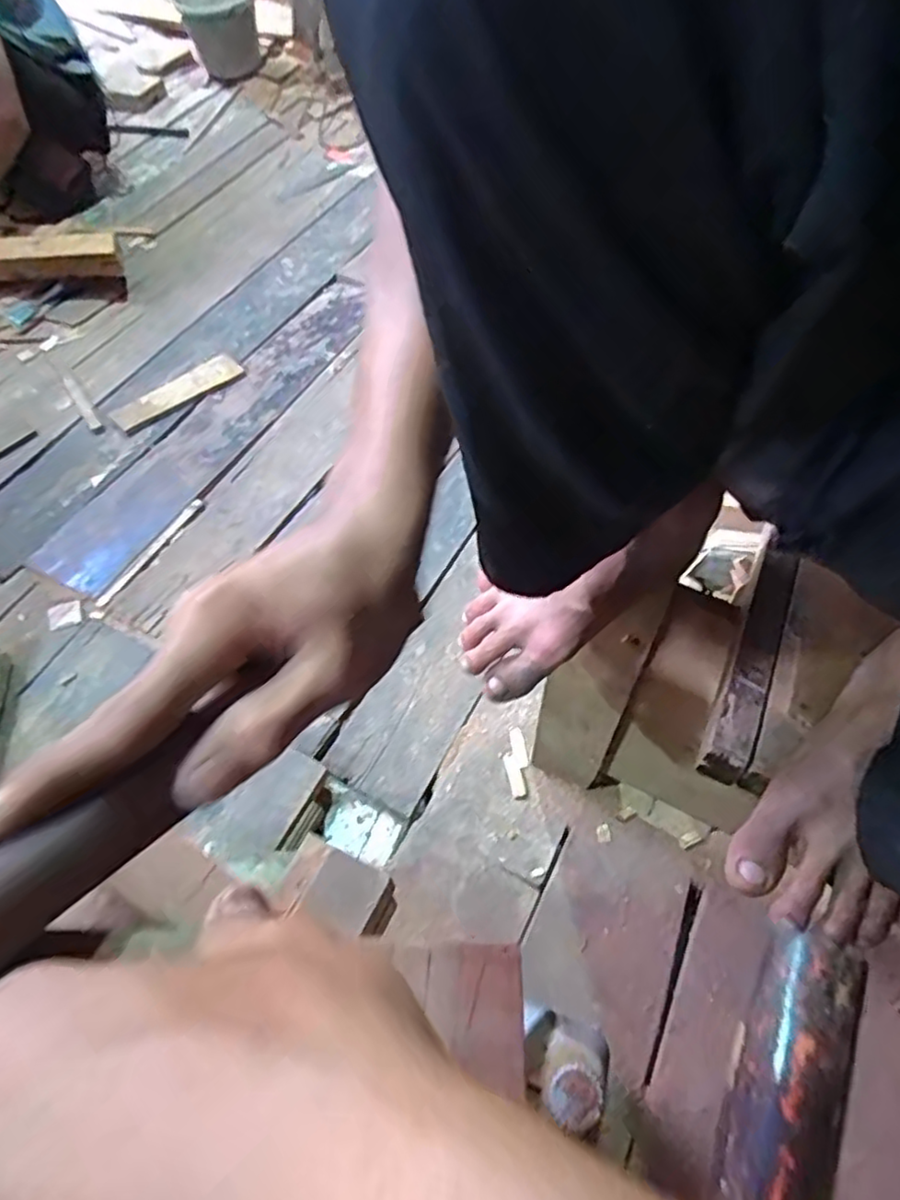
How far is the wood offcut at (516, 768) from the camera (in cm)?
97.6
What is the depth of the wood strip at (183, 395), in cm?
146.2
